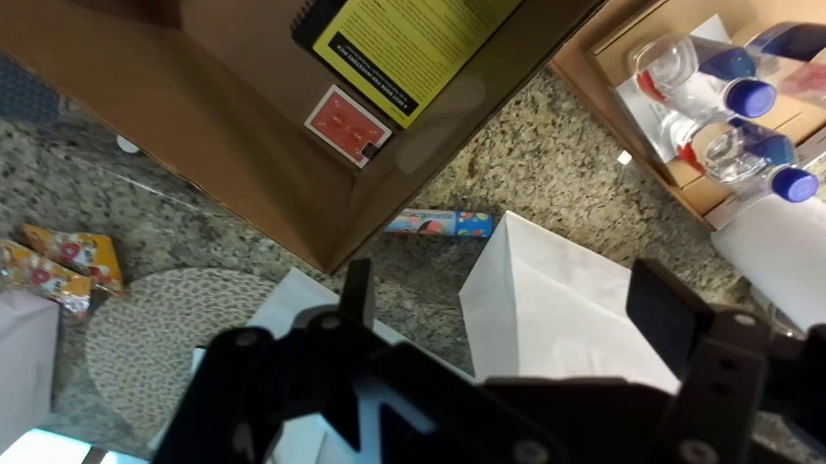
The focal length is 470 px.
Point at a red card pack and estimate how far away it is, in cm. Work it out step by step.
Location: (348, 125)
Edges: (332, 147), (363, 108)
Apparent size = sqrt((363 - 332)^2 + (147 - 108)^2) = 50 px
Real size: about 6.5 cm
Depth = focal length * real size / apparent size = 470 * 6.5 / 50 = 61.1 cm
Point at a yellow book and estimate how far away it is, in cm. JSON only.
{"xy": [413, 49], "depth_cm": 52.8}
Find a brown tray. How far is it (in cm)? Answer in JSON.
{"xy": [594, 80], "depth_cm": 58.1}
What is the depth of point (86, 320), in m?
0.626
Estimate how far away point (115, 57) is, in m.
0.415
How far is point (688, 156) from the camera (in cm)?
56.6
